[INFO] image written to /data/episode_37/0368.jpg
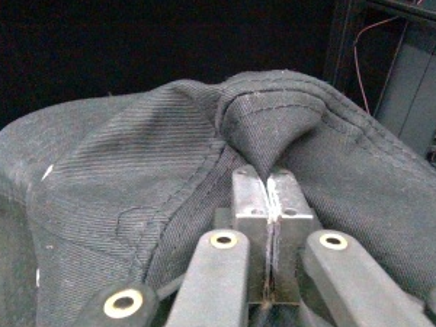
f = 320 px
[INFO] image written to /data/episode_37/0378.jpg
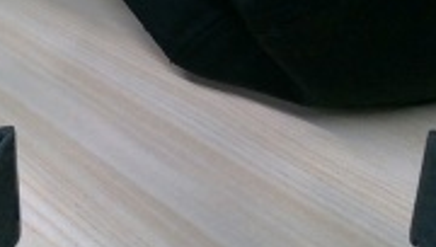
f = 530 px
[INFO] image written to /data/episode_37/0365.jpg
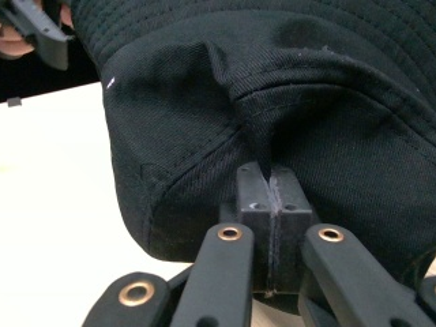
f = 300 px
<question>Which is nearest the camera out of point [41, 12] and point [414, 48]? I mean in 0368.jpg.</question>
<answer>Closer: point [41, 12]</answer>
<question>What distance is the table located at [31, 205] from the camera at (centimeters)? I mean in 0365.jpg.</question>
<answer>Roughly 30.7cm.</answer>
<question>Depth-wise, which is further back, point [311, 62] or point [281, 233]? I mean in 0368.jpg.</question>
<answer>That would be point [311, 62].</answer>
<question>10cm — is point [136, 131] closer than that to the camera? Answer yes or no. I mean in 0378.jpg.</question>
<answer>no</answer>
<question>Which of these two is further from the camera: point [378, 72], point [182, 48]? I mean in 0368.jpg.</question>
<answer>Point [378, 72] is farther.</answer>
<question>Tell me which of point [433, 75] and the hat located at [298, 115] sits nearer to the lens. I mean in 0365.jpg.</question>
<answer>I'd say the hat located at [298, 115].</answer>
